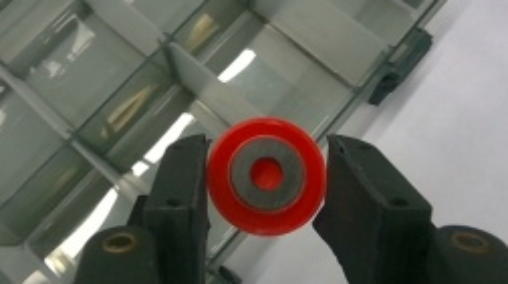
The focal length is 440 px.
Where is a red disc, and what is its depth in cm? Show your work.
Pixel: (269, 222)
Edges: (267, 117), (267, 234)
Apparent size = 234 - 117 = 117 px
True size ≈ 2.5 cm
Distance = focal length × true size / apparent size = 440 × 2.5 / 117 = 9.4 cm
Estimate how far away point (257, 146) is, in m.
0.09
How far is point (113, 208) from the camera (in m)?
0.18
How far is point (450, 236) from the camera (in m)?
0.07
